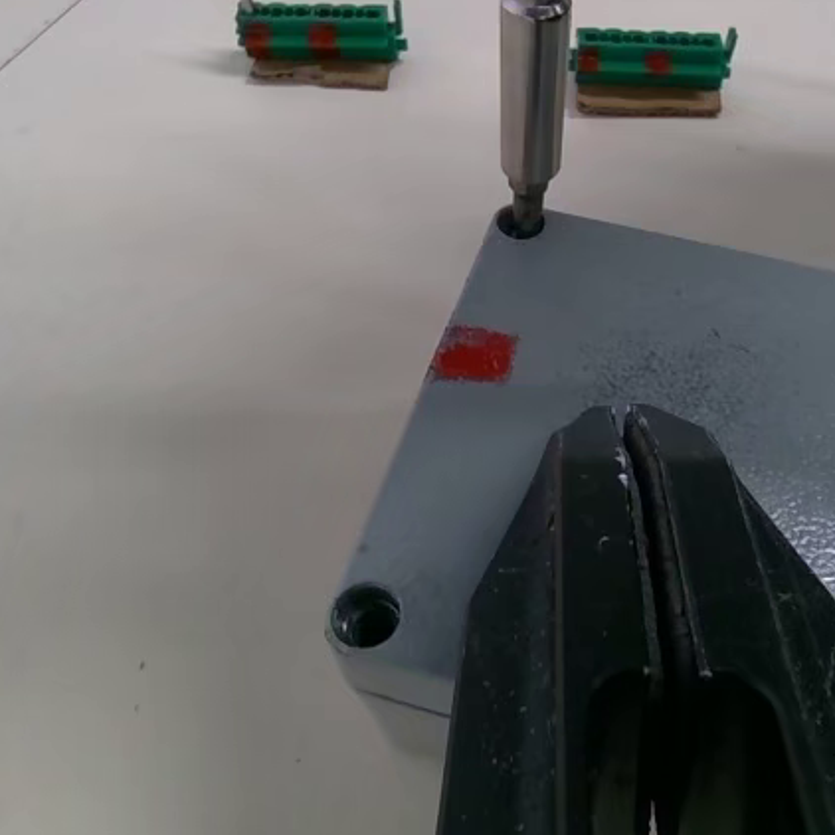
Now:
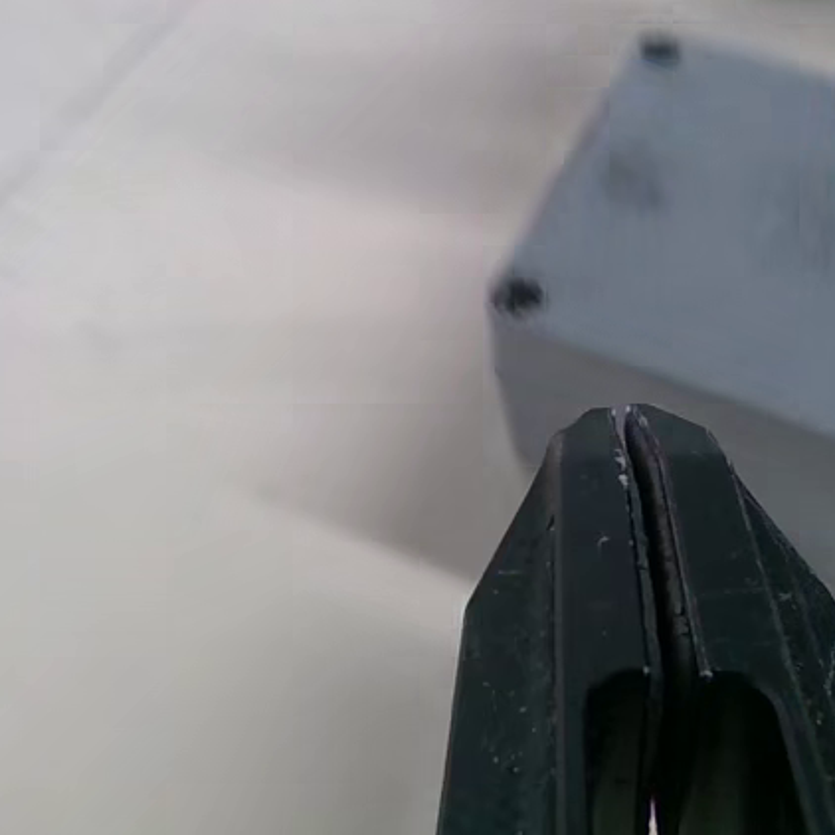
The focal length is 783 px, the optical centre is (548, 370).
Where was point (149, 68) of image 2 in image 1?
out of view
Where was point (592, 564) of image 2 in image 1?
on the gripper
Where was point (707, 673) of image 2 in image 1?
on the gripper
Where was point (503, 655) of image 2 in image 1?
on the gripper
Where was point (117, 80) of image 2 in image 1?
out of view
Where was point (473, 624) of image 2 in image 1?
on the gripper
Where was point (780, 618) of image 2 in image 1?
on the gripper
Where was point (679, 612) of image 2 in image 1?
on the gripper
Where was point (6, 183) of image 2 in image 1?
out of view
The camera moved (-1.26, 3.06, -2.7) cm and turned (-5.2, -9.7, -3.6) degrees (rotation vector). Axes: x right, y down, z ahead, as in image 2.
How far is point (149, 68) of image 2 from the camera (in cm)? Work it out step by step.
In image 1: out of view, so can't triangulate
Estimated depth ≈ 25.9 cm
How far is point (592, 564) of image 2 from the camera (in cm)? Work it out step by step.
In image 1: it moves with the camera, so can't triangulate
Estimated depth ≈ 6.4 cm
